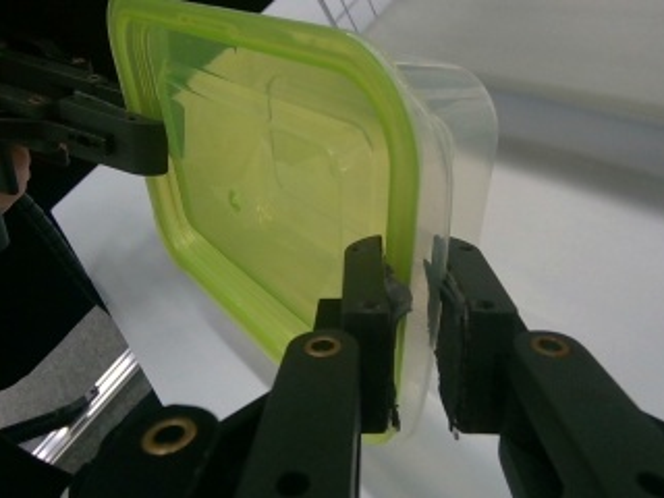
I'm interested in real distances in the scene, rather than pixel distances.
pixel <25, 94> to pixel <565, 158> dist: 9.8 inches
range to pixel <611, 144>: 8.7 inches
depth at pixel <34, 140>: 7.3 inches
